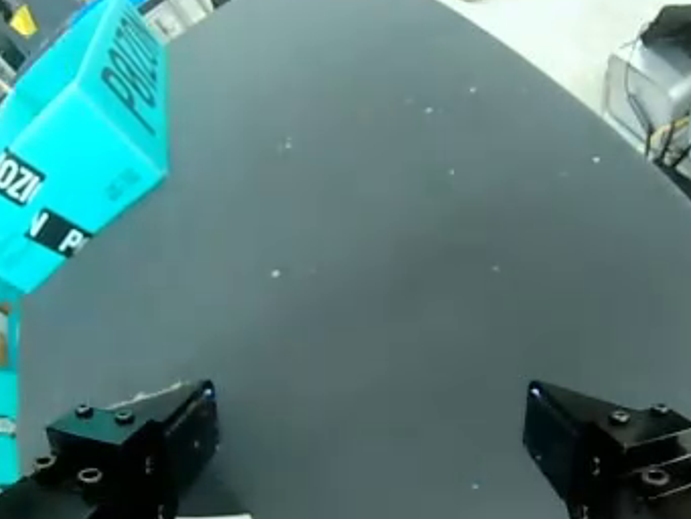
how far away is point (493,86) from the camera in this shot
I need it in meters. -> 0.331 meters
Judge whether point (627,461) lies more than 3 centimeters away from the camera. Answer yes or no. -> yes
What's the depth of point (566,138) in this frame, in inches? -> 11.0 inches
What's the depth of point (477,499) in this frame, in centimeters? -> 19.9 centimeters
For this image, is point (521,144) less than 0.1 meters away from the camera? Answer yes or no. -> no
